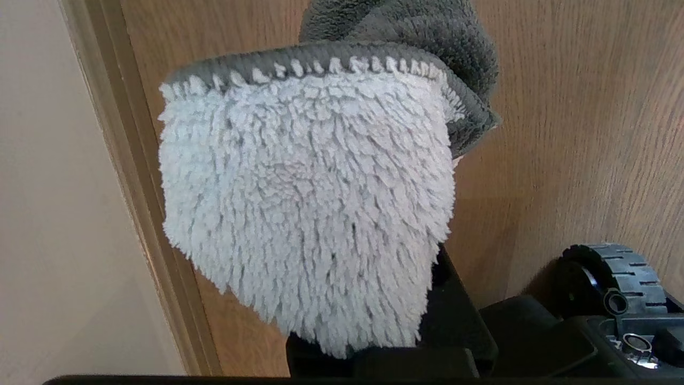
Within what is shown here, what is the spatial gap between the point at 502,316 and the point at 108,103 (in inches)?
21.75

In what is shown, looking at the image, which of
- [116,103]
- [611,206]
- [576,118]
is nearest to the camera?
[116,103]

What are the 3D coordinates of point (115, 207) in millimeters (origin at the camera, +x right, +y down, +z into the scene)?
(-262, 9, 398)

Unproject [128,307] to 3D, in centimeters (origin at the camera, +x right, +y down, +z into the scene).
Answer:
(-26.2, 13.2, 42.3)

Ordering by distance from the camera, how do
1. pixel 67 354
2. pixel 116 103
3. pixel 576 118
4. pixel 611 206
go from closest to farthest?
pixel 67 354
pixel 116 103
pixel 576 118
pixel 611 206

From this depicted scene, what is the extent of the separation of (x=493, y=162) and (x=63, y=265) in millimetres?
503

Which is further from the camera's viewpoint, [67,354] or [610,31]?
[610,31]

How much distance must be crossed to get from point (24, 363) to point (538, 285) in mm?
636

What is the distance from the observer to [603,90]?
429 mm

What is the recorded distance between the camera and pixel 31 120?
0.295 meters

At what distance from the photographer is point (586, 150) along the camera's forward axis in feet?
1.515

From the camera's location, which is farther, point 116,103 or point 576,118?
point 576,118

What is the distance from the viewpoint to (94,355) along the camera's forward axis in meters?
0.370

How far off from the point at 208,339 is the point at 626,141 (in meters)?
0.700

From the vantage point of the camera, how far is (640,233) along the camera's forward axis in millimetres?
513

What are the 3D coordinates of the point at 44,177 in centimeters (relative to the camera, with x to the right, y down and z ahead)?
(-26.5, -2.0, 30.6)

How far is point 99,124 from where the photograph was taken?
0.374m

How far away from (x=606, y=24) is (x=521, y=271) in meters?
0.349

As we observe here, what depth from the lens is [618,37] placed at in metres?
0.404

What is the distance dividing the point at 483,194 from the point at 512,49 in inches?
7.43

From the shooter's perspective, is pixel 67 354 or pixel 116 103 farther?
pixel 116 103

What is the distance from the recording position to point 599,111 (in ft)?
1.443

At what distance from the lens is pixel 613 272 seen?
42.0 centimetres
